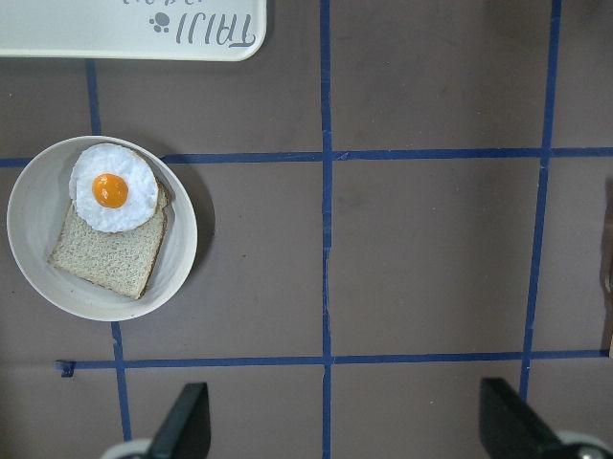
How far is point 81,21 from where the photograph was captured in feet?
1.483

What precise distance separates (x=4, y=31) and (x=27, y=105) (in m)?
0.075

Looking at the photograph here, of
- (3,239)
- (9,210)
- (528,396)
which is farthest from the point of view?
(528,396)

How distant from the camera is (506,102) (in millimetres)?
477

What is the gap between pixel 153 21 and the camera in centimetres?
45.4

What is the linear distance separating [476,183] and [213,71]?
1.013 feet

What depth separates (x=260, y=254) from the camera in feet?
1.655

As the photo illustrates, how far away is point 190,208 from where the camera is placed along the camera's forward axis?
47.0 centimetres

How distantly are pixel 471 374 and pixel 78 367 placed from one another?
46.9cm

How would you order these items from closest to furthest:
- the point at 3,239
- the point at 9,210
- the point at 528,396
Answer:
the point at 9,210 → the point at 3,239 → the point at 528,396

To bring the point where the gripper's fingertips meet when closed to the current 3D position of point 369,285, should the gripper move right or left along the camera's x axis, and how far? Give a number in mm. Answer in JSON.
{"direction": "right", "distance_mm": 58}

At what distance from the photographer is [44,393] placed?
53.2 centimetres

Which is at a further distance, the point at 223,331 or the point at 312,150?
the point at 223,331

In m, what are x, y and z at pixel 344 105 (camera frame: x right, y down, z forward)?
(0.038, -0.132, 0.475)

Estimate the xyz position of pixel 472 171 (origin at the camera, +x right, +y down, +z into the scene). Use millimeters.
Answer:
(181, -64, 490)

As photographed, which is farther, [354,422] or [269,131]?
[354,422]

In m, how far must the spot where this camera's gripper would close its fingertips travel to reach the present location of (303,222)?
0.345

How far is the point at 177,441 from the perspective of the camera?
4.43 inches

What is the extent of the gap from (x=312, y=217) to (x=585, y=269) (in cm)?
32.2

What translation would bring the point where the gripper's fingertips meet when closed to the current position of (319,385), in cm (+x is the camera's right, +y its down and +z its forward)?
(0.1, 13.0, 37.5)

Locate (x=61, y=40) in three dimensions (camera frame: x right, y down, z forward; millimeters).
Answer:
(-253, -194, 455)

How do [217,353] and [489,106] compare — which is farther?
[217,353]

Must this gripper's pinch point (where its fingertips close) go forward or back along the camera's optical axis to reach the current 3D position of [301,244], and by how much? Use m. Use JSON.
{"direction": "forward", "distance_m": 0.343}

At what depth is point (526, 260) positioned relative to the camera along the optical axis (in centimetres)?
51.1

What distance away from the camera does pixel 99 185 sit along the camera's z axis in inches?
17.91

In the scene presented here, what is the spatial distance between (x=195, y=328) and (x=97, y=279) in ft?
0.397

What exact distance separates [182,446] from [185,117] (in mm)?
412
